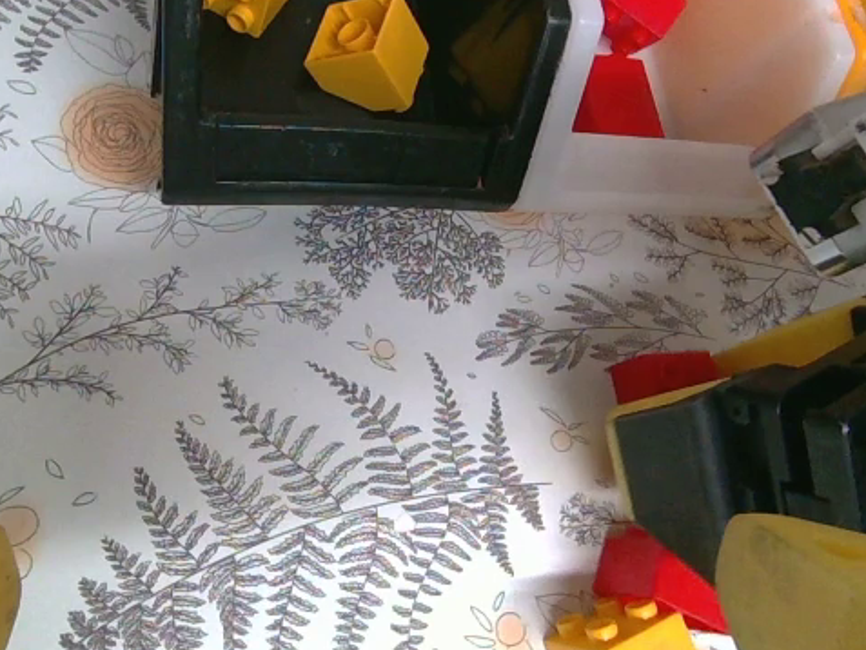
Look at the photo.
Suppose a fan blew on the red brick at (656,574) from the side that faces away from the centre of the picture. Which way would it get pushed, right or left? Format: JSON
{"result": "left"}
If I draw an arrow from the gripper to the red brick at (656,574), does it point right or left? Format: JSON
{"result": "right"}
